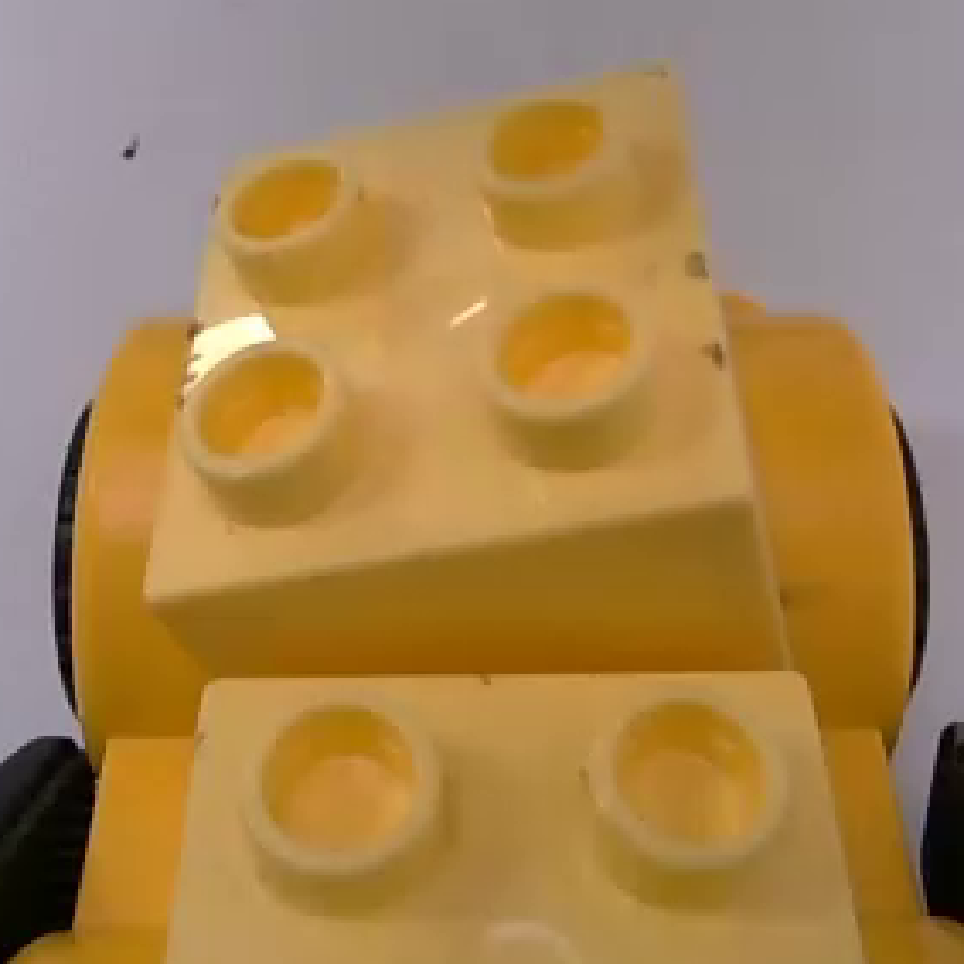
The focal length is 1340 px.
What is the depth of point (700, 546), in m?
0.069
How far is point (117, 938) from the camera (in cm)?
7.3
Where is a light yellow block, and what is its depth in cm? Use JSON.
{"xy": [475, 897], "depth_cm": 6.2}
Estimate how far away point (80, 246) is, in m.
0.147
